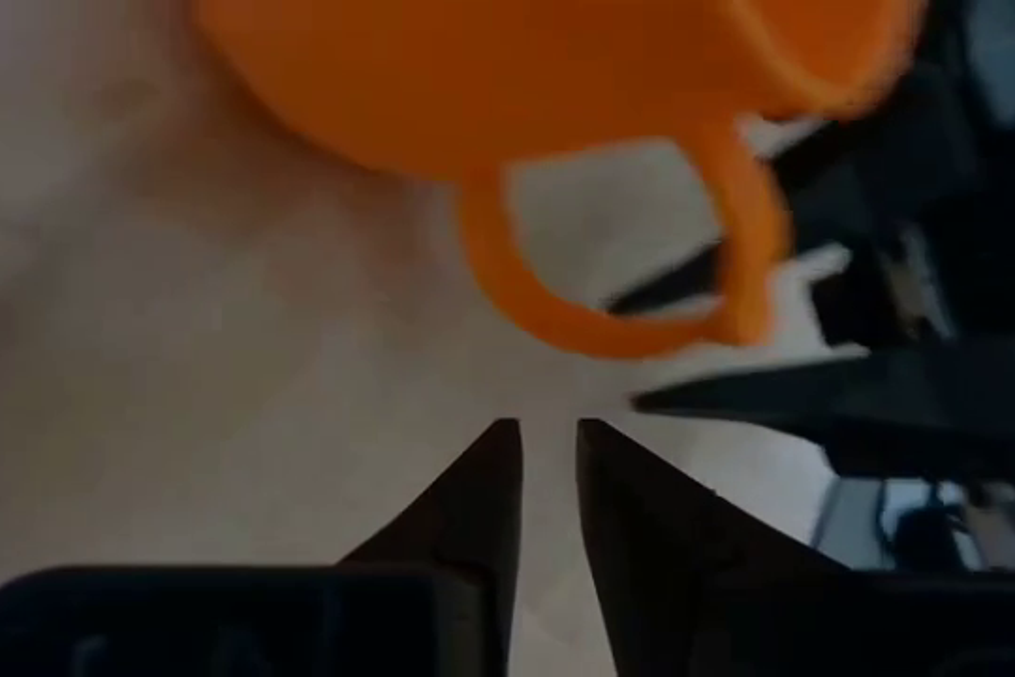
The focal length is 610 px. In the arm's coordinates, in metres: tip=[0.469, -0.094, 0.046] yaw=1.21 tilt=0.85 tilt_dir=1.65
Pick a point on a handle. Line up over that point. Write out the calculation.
Handle: pixel (623, 330)
Spot straight below the gripper: (396, 424)
Error right in the picture ≈ 0.013 m
Error up in the picture ≈ 0.021 m
Picture right, in the arm's axes = (cos(yaw), sin(yaw)) = (cos(1.21), sin(1.21)) = (0.353, 0.936)
Picture up, in the arm's axes = (-sin(yaw), cos(yaw)) = (-0.936, 0.353)
Move = error right × picture right + error up × picture up = 0.013 × (0.353, 0.936) + 0.021 × (-0.936, 0.353) = (-0.015, 0.020) m
Goal = tip + move = (0.469, -0.094) + (-0.015, 0.020) = (0.454, -0.074) m
Distance to move = √((-0.015)² + 0.020²) = 0.025 m
Lined up to begin with (within 0.02 m)? 0.025 ≥ 0.02, so no
